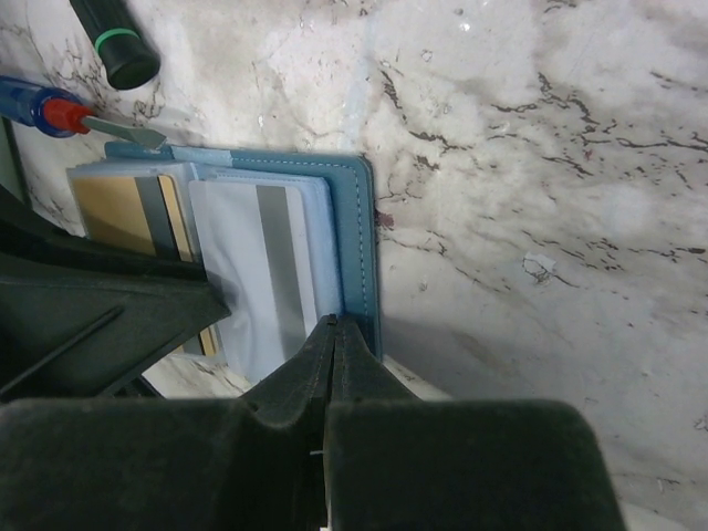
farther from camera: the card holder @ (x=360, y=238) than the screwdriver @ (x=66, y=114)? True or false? False.
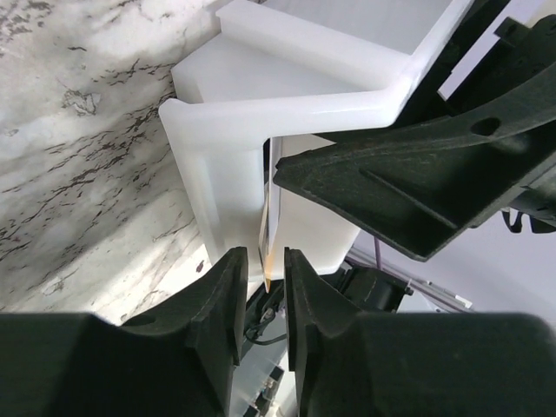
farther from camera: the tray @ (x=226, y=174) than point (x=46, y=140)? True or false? True.
